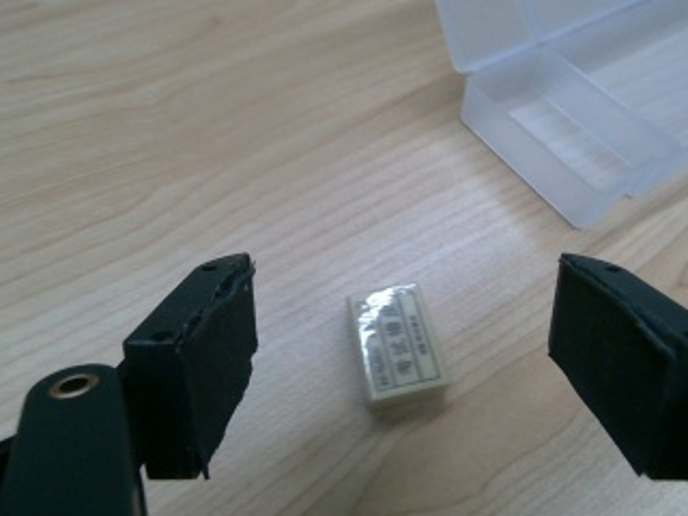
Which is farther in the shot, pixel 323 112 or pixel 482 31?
pixel 323 112

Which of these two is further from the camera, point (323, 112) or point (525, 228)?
point (323, 112)

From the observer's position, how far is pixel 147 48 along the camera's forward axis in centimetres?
22.4

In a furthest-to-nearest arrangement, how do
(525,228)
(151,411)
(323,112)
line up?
(323,112)
(525,228)
(151,411)

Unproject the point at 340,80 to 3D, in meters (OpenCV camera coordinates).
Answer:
(-0.001, -0.079, 0.209)

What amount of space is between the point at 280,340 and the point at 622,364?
9.6 cm

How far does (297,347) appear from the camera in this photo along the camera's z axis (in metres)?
0.144

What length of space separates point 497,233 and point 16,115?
0.667 feet

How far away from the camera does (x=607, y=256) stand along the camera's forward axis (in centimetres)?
15.8

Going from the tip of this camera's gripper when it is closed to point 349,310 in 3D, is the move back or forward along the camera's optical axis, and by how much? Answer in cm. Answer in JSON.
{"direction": "forward", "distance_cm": 2.5}

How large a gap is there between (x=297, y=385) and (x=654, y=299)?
3.76 inches

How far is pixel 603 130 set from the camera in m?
0.182

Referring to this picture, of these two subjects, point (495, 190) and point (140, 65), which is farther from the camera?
point (140, 65)

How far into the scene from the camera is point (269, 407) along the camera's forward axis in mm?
135

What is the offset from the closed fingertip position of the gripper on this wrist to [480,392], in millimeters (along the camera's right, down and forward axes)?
(27, 32, 22)

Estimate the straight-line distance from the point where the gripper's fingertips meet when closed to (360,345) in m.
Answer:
0.026

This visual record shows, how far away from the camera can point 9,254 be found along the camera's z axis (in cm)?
16.3

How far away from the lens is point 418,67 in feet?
0.699

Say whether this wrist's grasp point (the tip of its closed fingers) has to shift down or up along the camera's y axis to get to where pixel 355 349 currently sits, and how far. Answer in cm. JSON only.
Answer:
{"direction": "down", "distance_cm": 2.0}

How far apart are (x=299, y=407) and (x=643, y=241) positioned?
131 millimetres

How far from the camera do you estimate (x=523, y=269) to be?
0.157m

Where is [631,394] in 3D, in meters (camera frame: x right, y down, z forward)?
(0.046, 0.022, 0.073)

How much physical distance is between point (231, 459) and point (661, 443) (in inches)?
4.03

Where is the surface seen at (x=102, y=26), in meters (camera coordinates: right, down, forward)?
(-0.119, -0.114, 0.233)

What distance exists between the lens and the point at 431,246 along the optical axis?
0.162m

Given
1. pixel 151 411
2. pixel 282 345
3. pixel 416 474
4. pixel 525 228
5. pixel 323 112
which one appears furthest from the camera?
pixel 323 112

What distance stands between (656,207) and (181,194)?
0.177m
